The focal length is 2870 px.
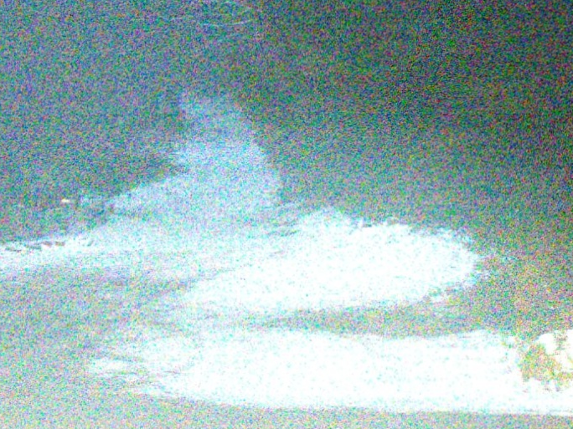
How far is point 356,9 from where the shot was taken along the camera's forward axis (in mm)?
43919

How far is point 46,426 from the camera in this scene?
20.1 m

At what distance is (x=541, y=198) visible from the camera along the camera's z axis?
135ft

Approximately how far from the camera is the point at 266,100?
43.2m

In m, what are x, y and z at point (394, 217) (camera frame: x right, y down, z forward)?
(1.52, 0.05, 40.67)

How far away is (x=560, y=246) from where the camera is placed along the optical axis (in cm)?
4090

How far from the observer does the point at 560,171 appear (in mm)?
40815

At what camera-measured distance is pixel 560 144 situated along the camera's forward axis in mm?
40468

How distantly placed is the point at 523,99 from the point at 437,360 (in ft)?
37.2

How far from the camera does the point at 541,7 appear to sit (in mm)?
41108

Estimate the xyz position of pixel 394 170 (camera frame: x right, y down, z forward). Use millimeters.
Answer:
(1509, -614, 40301)

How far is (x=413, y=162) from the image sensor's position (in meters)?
40.9

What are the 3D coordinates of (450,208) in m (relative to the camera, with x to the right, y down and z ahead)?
(2.33, -0.08, 41.12)

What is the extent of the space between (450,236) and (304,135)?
8.36 ft
